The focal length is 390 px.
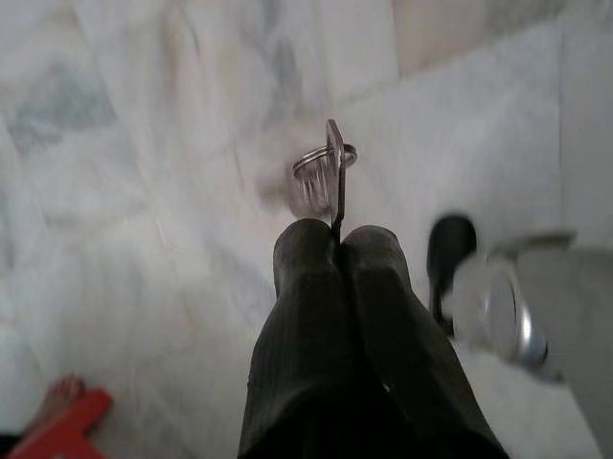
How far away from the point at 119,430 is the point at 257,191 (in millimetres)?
616

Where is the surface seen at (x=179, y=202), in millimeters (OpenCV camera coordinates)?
(-242, -46, 726)

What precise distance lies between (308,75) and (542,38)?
363 mm

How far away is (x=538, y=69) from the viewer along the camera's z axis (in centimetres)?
58.7

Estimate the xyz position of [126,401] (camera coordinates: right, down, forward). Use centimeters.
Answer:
(-38.8, 37.2, 82.1)

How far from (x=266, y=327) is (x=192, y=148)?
700mm

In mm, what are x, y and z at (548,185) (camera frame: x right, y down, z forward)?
(367, -64, 591)

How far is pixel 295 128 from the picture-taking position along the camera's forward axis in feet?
2.19

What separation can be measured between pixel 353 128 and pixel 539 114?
284mm

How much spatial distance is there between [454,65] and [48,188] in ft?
2.69

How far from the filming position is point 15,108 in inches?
32.32

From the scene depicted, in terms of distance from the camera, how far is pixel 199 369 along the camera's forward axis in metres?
0.76

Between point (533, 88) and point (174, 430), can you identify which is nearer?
point (533, 88)

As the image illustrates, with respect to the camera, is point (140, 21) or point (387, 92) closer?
point (387, 92)

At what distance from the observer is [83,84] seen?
0.77m

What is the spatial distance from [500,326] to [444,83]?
0.45 metres

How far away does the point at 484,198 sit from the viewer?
61.1 centimetres

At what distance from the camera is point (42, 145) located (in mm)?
807

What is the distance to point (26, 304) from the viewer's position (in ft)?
2.81

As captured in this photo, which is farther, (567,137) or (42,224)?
(42,224)

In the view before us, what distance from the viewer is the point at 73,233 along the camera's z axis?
2.635ft

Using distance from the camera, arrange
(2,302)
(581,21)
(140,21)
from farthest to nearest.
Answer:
(2,302) > (140,21) > (581,21)

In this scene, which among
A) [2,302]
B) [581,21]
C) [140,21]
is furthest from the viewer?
[2,302]
